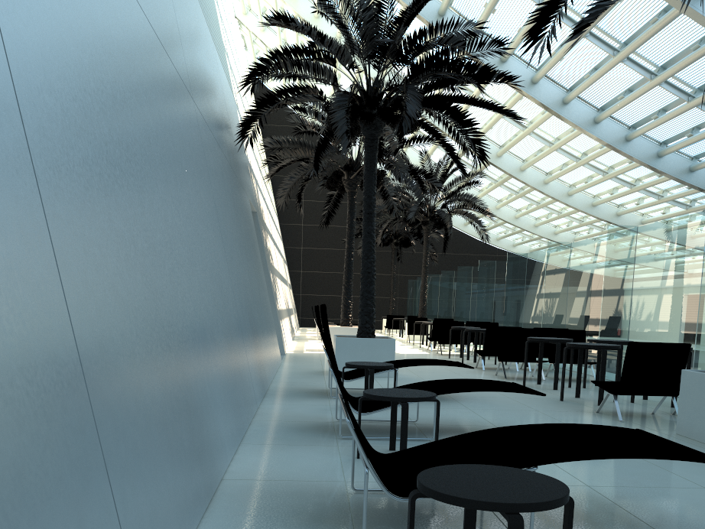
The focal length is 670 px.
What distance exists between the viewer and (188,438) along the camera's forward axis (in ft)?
11.4

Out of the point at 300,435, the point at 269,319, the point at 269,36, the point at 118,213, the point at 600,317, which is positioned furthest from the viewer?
the point at 269,36

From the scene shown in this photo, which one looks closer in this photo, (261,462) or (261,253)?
(261,462)

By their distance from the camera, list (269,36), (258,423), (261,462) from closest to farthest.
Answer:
(261,462) → (258,423) → (269,36)

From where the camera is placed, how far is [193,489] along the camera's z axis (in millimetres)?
3293

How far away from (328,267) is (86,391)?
3418 centimetres

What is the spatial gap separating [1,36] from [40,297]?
0.84 meters

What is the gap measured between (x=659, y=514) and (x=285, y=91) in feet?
30.5

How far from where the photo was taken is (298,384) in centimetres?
953

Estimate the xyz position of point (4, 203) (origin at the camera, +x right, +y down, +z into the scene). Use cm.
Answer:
(-96, -16, 190)

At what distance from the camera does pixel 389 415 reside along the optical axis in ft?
23.0

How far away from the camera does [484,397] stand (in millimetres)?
8776

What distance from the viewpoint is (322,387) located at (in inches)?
365

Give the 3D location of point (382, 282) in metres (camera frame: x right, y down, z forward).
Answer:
(1.63, 0.99, 36.45)

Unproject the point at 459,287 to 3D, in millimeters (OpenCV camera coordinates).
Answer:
(3581, 791, 22658)

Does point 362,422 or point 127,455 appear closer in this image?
point 127,455

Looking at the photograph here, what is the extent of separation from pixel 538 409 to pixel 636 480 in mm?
3373

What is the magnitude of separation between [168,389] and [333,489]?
133cm

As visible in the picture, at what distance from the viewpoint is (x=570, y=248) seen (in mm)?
14230

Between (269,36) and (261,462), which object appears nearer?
(261,462)

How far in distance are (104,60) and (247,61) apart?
34.1 meters

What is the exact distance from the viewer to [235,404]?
5526 millimetres

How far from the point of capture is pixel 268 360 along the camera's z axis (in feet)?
32.5
